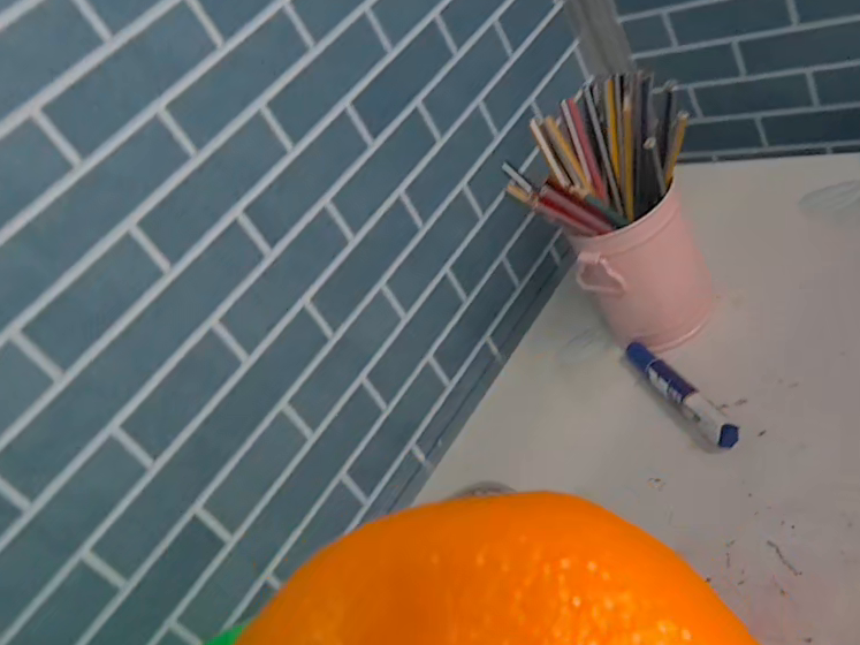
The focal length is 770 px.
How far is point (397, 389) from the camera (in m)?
0.667
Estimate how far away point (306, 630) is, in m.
0.071
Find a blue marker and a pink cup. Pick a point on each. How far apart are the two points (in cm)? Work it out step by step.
Blue marker: pixel (684, 393), depth ≈ 56.1 cm
Pink cup: pixel (649, 272), depth ≈ 58.3 cm
Offset in the image plane ≈ 8.5 cm
Depth offset = 58.3 − 56.1 = 2.2 cm
Straight-line distance = √(offset in the image plane² + depth offset²) = √(8.5² + 2.2²) = 8.8 cm
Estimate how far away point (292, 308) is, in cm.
58.6
